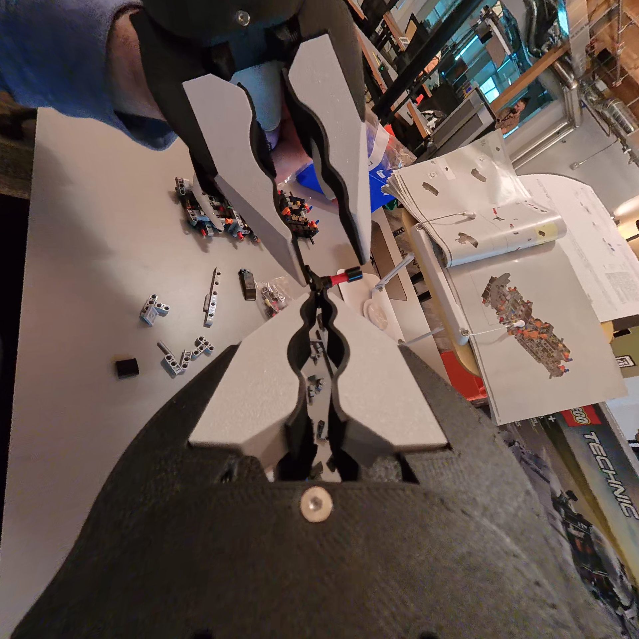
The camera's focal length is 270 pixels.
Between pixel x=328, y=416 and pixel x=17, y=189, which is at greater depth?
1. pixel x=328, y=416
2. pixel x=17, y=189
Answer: 2.
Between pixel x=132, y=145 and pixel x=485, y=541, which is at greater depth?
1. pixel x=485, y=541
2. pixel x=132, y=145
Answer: 2.
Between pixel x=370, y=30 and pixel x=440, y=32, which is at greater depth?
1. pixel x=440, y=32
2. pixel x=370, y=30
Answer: 2.
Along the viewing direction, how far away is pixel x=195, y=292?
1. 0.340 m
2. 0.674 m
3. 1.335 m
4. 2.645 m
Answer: 1.
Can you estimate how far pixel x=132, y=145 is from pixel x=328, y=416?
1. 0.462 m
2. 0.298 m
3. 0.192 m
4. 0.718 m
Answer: 1.
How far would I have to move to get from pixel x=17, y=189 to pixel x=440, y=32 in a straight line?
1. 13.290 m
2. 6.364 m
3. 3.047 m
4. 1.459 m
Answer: 4.
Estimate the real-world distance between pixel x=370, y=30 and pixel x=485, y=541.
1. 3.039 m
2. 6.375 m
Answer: 2.
